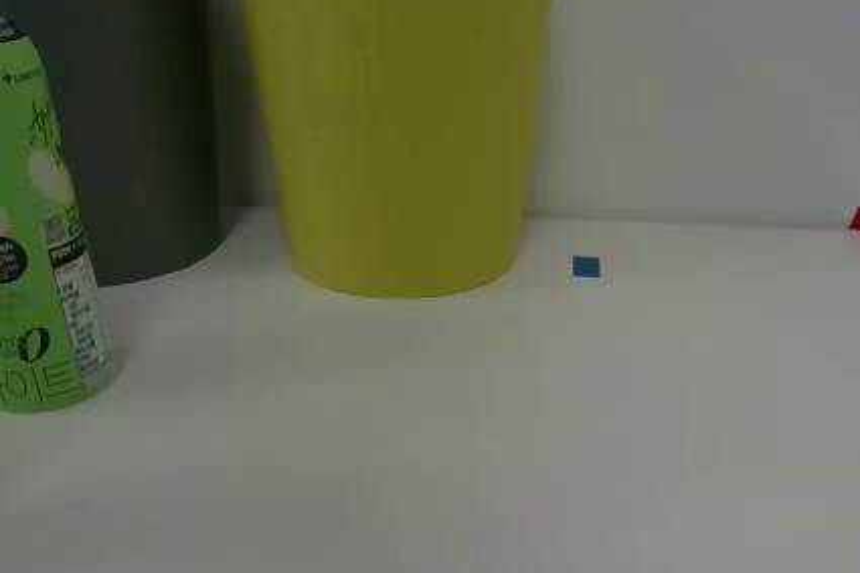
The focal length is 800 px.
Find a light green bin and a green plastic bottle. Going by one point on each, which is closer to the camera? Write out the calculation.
Light green bin: pixel (395, 67), depth ≈ 42.0 cm
Green plastic bottle: pixel (41, 250), depth ≈ 34.4 cm
Depths: 34.4 < 42.0
Closer to the camera: green plastic bottle
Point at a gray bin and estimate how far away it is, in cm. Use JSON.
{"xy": [106, 59], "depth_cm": 44.2}
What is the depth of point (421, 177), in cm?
45.8
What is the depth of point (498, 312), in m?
0.487
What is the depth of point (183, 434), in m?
0.365
